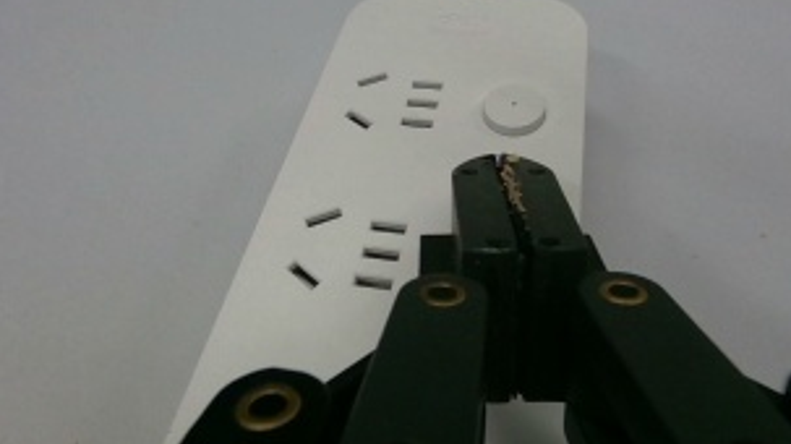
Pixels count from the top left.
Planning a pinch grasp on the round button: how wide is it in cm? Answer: 1.4
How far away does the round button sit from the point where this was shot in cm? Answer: 13.4
